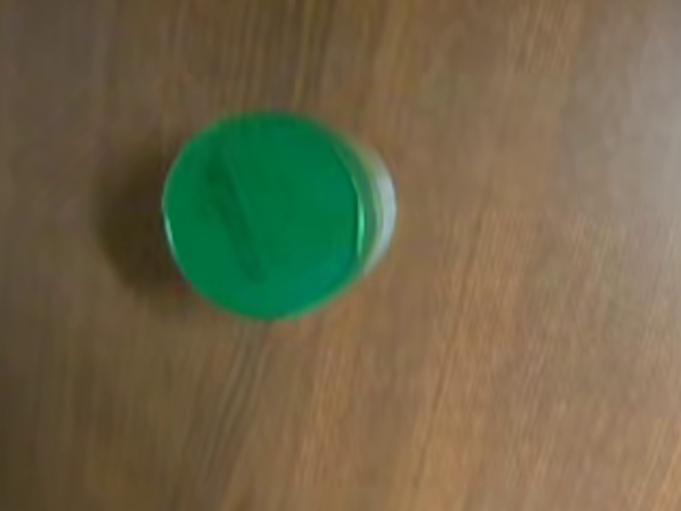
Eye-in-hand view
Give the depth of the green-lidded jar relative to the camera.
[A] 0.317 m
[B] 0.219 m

[B]

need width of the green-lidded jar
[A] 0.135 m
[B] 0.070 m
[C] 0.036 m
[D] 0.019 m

[B]

